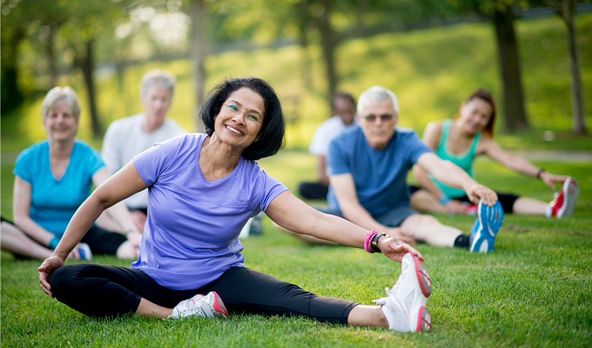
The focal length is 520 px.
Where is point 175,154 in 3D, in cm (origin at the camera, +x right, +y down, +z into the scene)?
(-75, -12, 320)

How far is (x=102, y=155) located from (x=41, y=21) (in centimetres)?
1509

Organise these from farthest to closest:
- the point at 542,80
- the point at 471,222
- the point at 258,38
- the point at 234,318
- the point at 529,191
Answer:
the point at 258,38 > the point at 542,80 > the point at 529,191 > the point at 471,222 > the point at 234,318

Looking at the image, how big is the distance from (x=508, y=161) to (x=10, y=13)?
18154mm

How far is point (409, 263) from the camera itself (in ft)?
8.96

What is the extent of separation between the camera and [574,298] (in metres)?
3.18

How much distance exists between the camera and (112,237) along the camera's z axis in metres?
5.33

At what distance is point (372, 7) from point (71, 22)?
16823 millimetres

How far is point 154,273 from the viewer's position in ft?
10.6

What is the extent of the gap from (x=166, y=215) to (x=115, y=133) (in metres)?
3.70

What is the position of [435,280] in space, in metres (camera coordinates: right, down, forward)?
(1.01, 0.78, 3.74)

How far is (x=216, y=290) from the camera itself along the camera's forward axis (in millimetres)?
3230

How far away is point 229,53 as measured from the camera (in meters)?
41.9

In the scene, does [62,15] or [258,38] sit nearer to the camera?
[62,15]

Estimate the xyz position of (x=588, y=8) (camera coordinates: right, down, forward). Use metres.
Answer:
(15.94, -9.02, 28.12)

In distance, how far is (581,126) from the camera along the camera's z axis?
1528 cm

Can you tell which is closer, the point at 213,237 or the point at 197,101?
the point at 213,237

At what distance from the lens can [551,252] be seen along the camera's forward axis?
4.42 metres

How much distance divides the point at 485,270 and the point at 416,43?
30061 millimetres

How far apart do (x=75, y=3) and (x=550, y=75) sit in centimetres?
2086

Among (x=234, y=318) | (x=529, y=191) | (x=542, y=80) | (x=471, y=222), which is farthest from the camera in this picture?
(x=542, y=80)

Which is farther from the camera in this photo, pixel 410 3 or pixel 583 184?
pixel 410 3

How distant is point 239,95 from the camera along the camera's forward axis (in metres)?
3.14
